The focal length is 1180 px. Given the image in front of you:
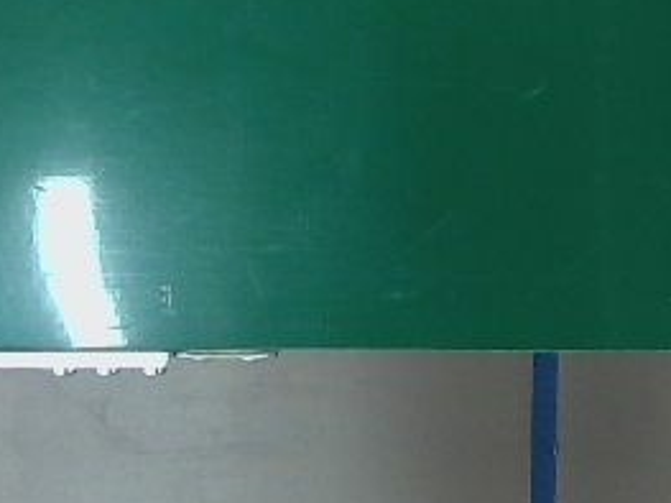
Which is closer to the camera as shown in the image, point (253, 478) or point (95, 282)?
point (95, 282)

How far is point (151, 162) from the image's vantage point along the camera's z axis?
376mm

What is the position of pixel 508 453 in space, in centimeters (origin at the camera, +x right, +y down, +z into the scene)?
(6.8, 7.8, 46.2)

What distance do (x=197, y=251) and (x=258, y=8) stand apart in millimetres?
79

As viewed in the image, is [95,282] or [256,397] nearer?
[95,282]

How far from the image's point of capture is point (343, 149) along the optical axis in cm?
37.6

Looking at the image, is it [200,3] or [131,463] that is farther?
[131,463]

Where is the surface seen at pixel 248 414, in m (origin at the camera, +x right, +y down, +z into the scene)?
(-0.033, 0.062, 0.459)

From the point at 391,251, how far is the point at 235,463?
128mm

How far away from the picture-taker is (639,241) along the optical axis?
38.0 cm

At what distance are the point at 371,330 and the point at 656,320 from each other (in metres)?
0.09

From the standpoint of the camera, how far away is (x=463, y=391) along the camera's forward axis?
45.8cm

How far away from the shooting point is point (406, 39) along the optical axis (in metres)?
0.37

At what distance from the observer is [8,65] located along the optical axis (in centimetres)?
37.1

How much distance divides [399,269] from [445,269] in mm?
15

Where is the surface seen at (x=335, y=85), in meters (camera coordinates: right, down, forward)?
(0.000, -0.053, 0.373)

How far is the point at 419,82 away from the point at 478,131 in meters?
0.02

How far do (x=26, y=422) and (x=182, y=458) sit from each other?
6.0cm

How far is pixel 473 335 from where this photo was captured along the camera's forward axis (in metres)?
0.38

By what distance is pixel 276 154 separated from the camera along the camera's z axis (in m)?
0.38

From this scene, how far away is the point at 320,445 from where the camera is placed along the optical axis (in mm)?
461
